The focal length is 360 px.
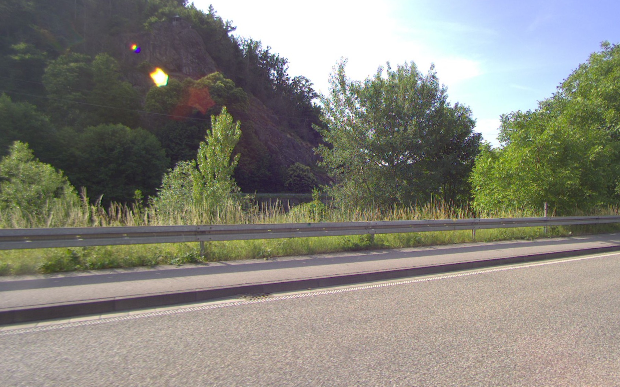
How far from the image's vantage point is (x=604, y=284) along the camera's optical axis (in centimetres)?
576

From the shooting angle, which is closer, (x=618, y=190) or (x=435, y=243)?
(x=435, y=243)

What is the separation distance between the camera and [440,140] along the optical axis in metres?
29.9

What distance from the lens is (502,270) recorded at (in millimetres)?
6821

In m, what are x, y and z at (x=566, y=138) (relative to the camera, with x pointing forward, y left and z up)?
(15.51, -11.41, 2.33)

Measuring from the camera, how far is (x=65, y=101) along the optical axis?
7014 centimetres

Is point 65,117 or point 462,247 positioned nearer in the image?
point 462,247

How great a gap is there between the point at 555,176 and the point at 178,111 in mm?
78849

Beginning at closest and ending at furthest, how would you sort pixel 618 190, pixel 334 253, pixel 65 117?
pixel 334 253 → pixel 618 190 → pixel 65 117

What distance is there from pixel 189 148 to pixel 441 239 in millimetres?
73489

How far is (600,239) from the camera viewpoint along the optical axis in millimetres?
11254

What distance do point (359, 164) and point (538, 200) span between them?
1645 centimetres

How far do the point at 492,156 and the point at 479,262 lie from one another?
10064mm

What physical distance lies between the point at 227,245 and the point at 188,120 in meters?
78.3

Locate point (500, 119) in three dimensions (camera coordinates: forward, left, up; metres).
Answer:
(17.93, -9.73, 3.61)

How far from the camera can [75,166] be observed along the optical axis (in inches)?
2221

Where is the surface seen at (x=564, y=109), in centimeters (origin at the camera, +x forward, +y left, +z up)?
(1531, -1117, 355)

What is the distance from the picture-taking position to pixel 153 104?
252ft

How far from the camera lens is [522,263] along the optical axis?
24.5 feet

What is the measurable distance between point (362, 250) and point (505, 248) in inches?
153

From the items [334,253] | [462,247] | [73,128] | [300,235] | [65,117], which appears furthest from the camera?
[65,117]

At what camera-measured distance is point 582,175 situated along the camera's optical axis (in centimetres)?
1403

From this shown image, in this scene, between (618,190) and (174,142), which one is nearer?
(618,190)
